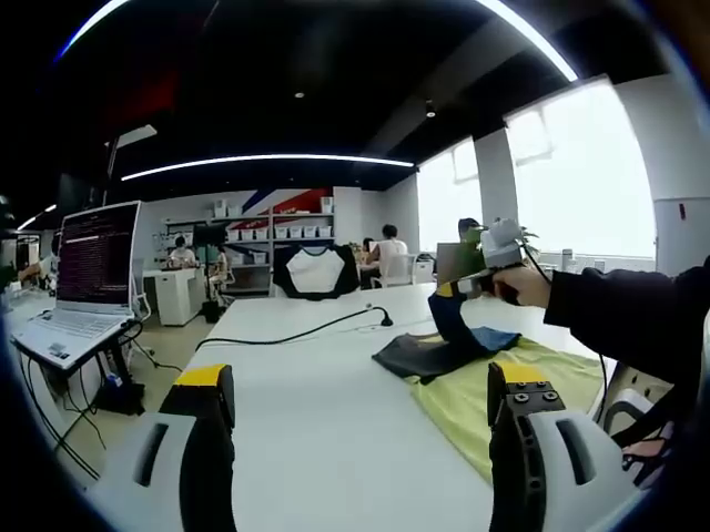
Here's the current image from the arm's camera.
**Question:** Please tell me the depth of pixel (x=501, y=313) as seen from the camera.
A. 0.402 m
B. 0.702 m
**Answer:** B.

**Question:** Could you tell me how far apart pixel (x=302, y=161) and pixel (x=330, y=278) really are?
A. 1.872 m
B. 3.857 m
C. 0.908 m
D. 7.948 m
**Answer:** B.

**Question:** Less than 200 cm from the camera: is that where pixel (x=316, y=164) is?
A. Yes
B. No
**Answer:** B.

